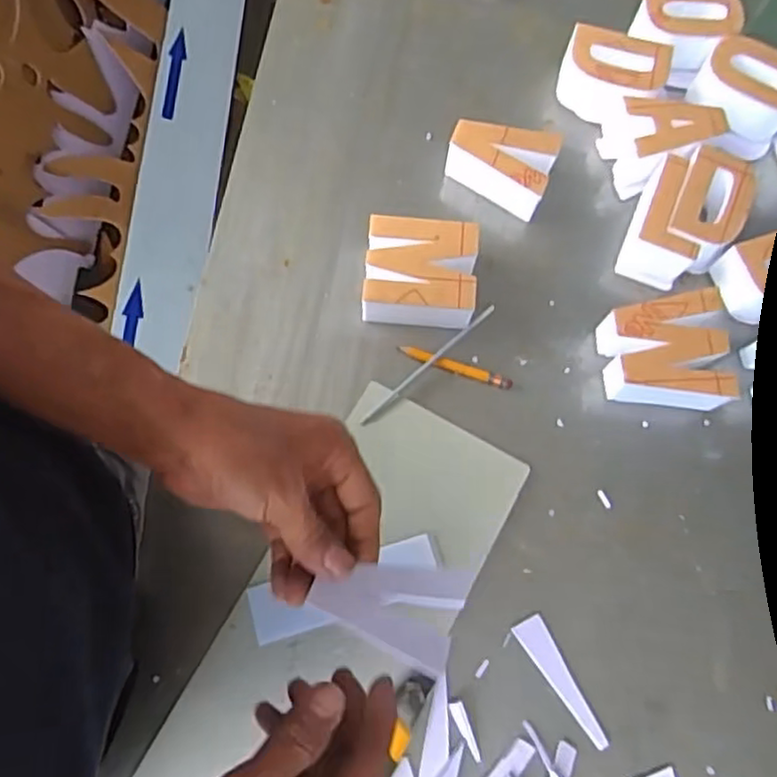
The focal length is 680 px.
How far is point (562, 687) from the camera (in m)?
0.47
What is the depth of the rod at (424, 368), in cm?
51.8
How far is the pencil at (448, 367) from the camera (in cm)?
52.0
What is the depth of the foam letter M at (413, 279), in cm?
52.2
